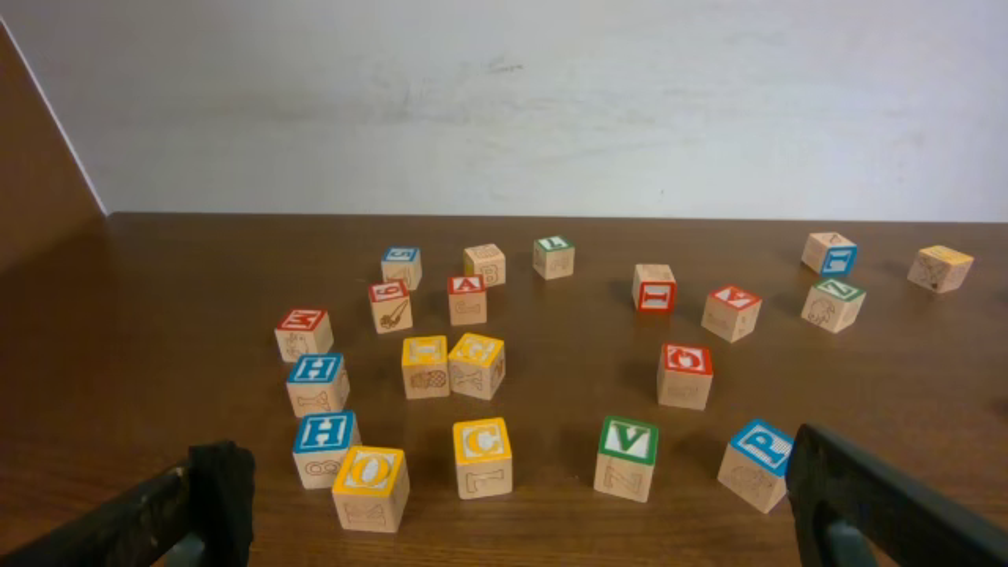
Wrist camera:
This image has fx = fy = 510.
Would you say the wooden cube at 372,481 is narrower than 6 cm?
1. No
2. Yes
2.
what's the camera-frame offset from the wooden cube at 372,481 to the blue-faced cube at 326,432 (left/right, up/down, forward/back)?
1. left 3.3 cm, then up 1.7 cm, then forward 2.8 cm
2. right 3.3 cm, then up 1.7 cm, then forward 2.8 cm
1.
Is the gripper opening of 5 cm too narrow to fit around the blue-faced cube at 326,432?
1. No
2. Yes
1.
